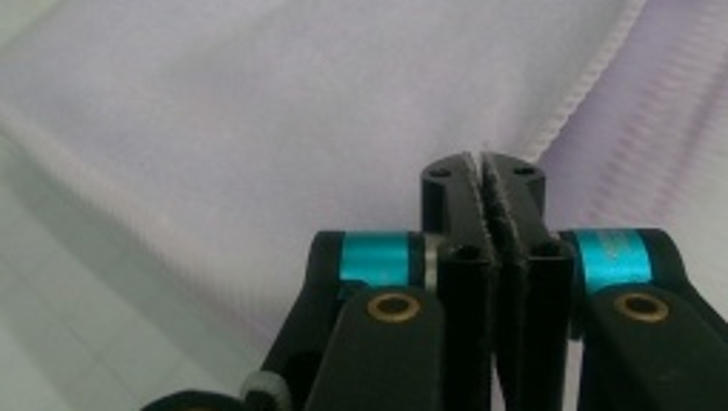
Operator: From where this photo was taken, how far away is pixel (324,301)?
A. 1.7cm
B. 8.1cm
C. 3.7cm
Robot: B
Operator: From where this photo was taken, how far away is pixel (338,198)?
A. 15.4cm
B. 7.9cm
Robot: A
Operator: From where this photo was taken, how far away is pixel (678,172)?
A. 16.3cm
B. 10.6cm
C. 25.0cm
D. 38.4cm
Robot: A
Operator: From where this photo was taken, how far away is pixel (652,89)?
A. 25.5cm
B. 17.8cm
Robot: B
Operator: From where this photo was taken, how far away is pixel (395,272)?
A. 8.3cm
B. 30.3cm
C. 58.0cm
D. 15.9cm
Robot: A
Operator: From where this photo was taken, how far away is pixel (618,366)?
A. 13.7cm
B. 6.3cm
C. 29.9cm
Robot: B
